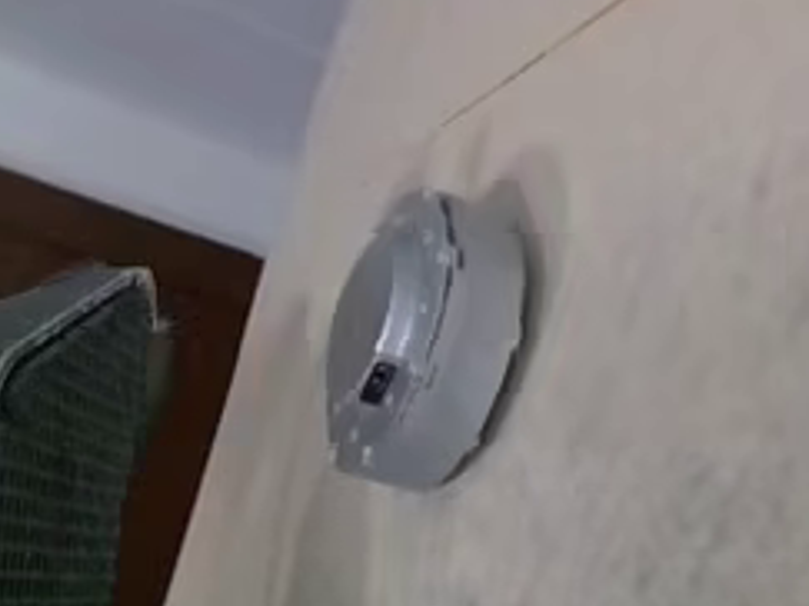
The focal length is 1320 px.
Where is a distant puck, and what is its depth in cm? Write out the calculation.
Position in the image: (427, 341)
Edge pixels: (389, 483), (460, 198)
Size in the image = sqrt((460 - 389)^2 + (483 - 198)^2) = 294 px
True size ≈ 8.8 cm
Depth = focal length * true size / size in the image = 1320 * 8.8 / 294 = 39.5 cm
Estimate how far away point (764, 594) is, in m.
0.237
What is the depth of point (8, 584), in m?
0.072
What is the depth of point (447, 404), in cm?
38.2
